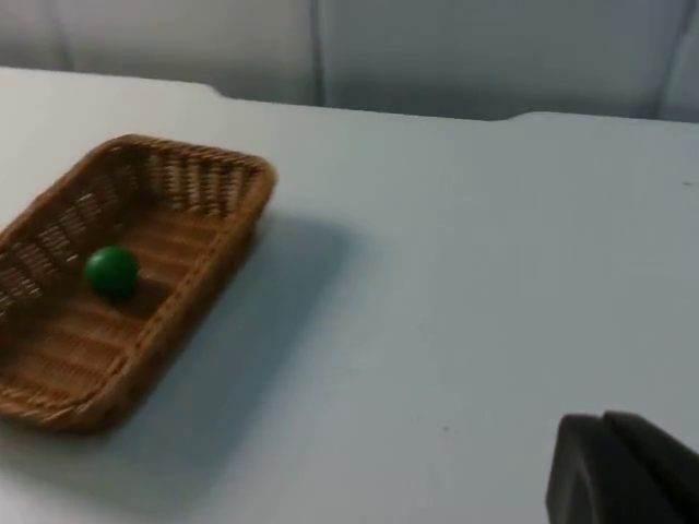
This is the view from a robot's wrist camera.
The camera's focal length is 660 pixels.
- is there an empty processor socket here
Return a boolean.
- false
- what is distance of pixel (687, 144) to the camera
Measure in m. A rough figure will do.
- 0.71 m
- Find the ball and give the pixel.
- (111, 270)
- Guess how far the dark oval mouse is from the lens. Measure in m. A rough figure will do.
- dark oval mouse not visible
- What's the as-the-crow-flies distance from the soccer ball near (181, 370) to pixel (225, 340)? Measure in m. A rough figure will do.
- can't see any soccer ball
